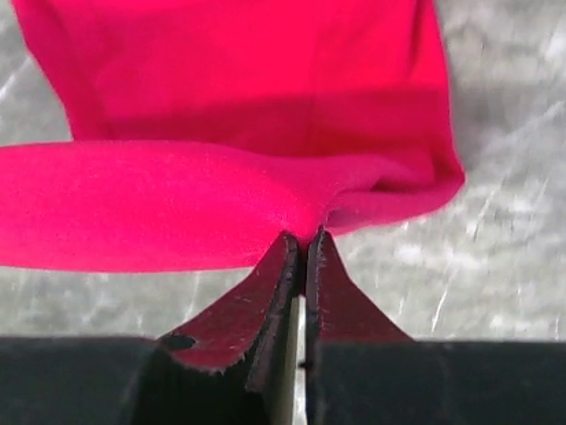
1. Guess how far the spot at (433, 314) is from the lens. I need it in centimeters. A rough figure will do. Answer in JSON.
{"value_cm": 33}
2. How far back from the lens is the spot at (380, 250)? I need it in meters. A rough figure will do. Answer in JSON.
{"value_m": 0.33}
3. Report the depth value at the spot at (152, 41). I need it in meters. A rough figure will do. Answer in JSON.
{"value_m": 0.31}
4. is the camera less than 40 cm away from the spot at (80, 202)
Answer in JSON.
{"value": true}
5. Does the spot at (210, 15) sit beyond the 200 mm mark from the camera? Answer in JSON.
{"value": true}
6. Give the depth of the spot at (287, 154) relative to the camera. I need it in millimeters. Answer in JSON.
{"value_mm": 306}
